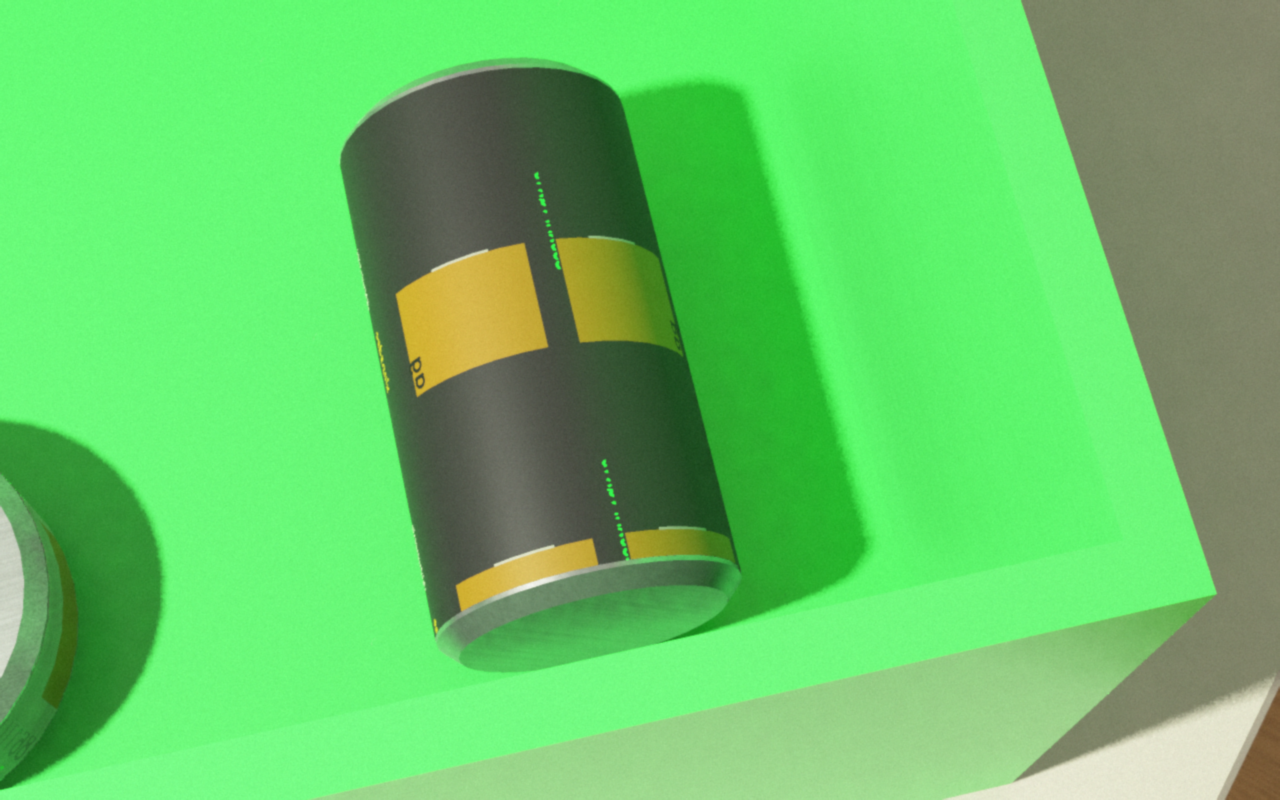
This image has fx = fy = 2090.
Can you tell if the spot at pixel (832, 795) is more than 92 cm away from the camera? No
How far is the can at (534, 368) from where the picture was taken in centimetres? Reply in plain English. The camera is 43 cm from the can at (534, 368).
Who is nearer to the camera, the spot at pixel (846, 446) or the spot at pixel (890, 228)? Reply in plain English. The spot at pixel (890, 228) is closer.
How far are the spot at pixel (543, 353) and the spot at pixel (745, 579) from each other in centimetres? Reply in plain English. Roughly 9 cm in a straight line.
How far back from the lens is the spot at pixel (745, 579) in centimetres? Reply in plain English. Roughly 48 cm from the viewpoint.
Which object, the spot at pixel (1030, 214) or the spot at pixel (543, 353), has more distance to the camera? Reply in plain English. The more distant is the spot at pixel (543, 353).
